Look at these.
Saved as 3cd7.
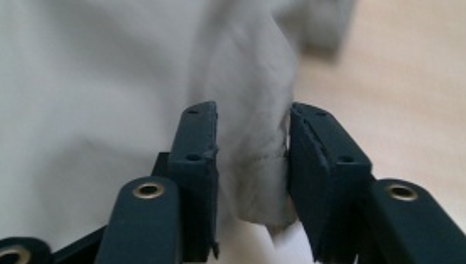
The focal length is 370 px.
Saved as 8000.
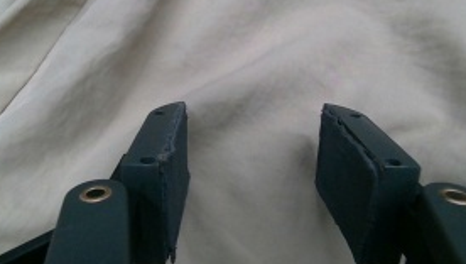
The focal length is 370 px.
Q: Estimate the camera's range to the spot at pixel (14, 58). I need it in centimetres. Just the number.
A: 15.3
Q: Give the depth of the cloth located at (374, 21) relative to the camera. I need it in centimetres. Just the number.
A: 15.3
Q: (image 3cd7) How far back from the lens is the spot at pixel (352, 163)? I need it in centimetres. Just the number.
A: 7.5
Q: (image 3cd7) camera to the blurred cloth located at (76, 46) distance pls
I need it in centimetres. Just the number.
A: 21.3
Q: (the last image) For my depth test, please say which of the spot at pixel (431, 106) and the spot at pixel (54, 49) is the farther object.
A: spot at pixel (54, 49)
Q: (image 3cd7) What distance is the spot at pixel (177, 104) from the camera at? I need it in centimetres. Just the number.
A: 19.5
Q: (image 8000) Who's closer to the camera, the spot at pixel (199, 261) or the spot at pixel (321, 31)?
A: spot at pixel (199, 261)
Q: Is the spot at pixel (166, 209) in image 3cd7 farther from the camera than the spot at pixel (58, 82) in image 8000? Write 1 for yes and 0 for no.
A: 0
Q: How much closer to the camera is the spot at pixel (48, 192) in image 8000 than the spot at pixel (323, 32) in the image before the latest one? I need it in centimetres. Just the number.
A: 9.3
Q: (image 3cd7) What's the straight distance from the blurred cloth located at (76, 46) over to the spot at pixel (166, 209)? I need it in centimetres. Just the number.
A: 17.9
